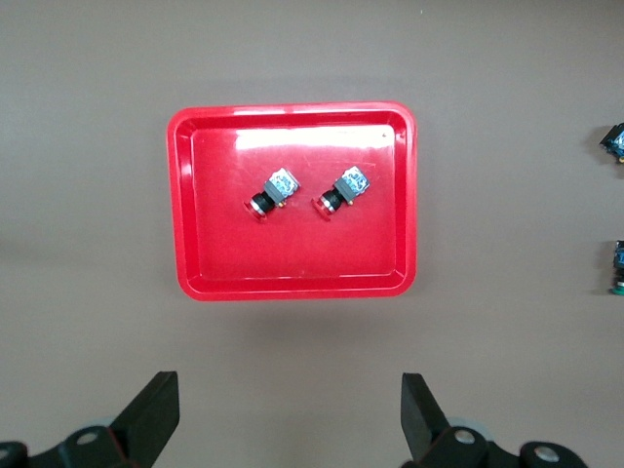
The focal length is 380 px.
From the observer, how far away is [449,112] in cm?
52.1

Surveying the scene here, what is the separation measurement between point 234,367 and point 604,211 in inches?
23.23

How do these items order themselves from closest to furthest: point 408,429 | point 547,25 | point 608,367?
point 408,429 < point 547,25 < point 608,367

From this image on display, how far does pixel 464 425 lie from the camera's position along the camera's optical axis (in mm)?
584

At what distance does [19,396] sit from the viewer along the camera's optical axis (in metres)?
0.58

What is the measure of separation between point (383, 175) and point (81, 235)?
0.45 metres

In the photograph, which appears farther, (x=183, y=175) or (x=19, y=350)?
(x=19, y=350)

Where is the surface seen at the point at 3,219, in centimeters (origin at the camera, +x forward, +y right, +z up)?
(54.4, -45.3, 2.7)

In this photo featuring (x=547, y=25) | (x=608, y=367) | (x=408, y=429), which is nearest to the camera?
(x=408, y=429)

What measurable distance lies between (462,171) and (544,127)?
12.8cm

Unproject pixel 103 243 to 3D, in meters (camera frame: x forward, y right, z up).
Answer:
(0.548, -0.308, -0.007)

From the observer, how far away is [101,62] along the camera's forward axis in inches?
20.23

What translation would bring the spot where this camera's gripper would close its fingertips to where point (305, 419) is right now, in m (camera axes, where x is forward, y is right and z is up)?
(0.420, -0.004, -0.220)

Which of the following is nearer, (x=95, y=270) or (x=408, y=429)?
(x=408, y=429)

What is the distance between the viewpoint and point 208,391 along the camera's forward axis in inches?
22.79

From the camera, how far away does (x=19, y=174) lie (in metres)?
0.54

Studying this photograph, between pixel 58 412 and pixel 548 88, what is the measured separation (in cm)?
87.0

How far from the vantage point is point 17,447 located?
10.0cm

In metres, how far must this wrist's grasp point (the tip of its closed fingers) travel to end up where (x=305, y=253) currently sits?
0.39

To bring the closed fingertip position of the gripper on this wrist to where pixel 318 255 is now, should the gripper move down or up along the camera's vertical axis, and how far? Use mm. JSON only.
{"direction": "up", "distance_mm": 37}

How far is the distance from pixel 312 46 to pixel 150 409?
502mm

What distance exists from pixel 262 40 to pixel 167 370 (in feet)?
1.64

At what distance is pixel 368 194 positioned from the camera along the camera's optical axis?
536 mm

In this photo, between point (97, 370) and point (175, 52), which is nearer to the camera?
point (175, 52)

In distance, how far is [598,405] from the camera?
57.9 cm

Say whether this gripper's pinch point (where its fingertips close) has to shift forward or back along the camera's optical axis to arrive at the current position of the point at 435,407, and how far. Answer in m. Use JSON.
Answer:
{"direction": "back", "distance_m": 0.041}

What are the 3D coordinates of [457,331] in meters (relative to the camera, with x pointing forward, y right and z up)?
(0.564, 0.214, -0.139)
